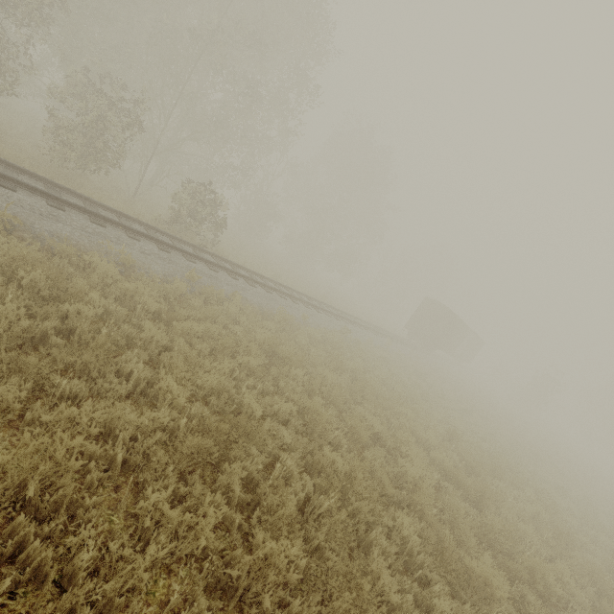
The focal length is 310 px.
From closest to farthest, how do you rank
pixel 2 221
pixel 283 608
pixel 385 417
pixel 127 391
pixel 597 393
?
pixel 283 608 < pixel 127 391 < pixel 2 221 < pixel 385 417 < pixel 597 393

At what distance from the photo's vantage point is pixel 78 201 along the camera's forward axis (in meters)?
9.73

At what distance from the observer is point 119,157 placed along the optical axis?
42.4 ft

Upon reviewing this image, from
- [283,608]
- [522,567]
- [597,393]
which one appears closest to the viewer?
[283,608]

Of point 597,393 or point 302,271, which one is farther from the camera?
point 597,393

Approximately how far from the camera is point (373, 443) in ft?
25.8

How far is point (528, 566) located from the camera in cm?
622

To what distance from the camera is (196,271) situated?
10844 mm

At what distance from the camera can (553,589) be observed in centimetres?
605

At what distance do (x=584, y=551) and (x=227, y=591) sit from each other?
39.7 feet

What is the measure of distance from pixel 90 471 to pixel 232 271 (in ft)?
32.9

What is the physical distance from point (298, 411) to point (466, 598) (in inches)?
170

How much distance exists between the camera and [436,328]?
95.6ft

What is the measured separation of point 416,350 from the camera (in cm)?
2898

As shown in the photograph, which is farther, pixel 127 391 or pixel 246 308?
pixel 246 308

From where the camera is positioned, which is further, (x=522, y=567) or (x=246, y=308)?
(x=246, y=308)

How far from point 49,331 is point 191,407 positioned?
2430 mm

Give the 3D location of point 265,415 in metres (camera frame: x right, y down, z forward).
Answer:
(-0.87, 2.27, 6.39)

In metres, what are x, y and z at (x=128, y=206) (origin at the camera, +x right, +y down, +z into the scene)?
(-8.36, -4.68, 14.34)

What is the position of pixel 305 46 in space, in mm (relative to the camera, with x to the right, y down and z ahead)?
(-96, -17353, 20453)

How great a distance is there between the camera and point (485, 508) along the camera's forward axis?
8.05 metres
